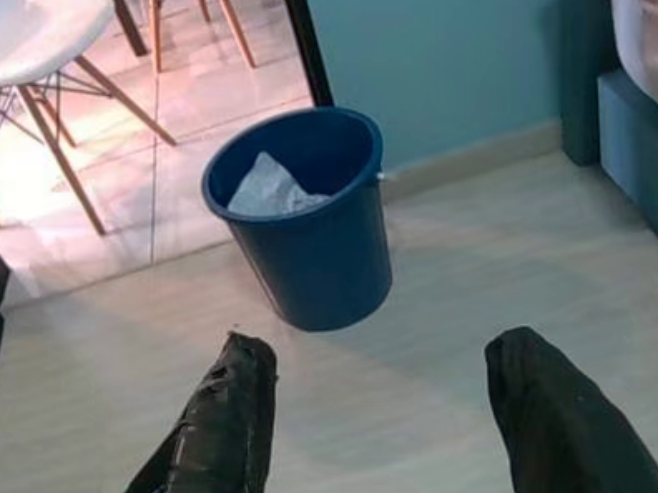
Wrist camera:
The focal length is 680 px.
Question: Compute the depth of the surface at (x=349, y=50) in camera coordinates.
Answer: 1172 mm from the camera.

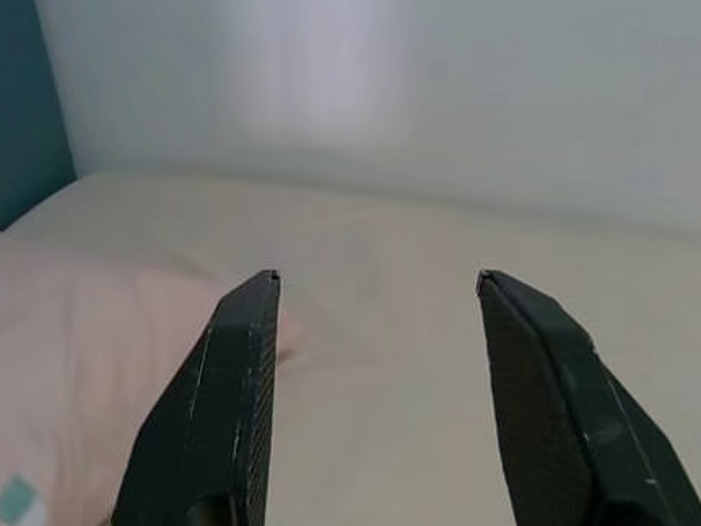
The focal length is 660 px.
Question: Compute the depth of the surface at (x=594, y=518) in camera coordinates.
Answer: 73 mm from the camera.

